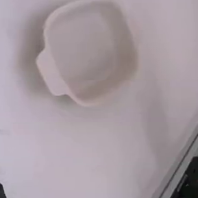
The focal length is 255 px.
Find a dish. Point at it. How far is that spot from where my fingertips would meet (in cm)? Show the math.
Where the fingertips would meet: pixel (131, 195), depth ≈ 9.5 cm
Dish: pixel (87, 53), depth ≈ 42.0 cm
Ahead = object depth - fingertip depth = 42.0 - 9.5 = 32.5 cm
Right of the fingertips ≈ -7.2 cm
Down from the fingertips ≈ -11.9 cm
Straight-line distance = sqrt(ahead^2 + right^2 + down^2) = sqrt(32.5^2 + (-7.2)^2 + (-11.9)^2) = 35.4 cm
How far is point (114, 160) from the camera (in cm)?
45.1
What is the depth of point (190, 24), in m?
0.772
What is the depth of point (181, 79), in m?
0.689
